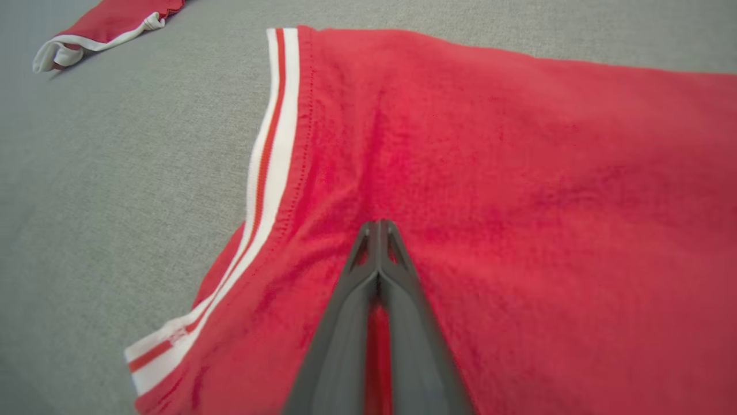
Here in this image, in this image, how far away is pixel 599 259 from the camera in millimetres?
99

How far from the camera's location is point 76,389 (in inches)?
4.68

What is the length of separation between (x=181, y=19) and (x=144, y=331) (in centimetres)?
35.4

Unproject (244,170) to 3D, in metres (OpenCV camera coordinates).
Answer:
(-0.066, -0.019, 0.152)

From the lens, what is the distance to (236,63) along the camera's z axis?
22.0 centimetres

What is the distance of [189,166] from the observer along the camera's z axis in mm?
165

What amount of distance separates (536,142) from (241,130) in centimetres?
15.6

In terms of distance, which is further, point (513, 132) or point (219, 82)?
point (219, 82)

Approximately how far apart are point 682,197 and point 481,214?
0.067 m

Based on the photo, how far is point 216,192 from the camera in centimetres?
14.9

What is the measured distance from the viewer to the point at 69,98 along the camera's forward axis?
26.0cm

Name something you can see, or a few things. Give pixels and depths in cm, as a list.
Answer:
- folded garment [517,173]: 11.3 cm

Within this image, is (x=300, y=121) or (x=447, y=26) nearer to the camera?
(x=300, y=121)

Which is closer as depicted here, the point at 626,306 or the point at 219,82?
the point at 626,306

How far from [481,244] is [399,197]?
37mm

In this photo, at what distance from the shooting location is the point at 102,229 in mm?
157

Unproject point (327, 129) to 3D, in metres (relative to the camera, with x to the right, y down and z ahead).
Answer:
(-0.018, -0.034, 0.129)

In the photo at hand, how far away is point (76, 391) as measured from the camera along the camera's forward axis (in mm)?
119
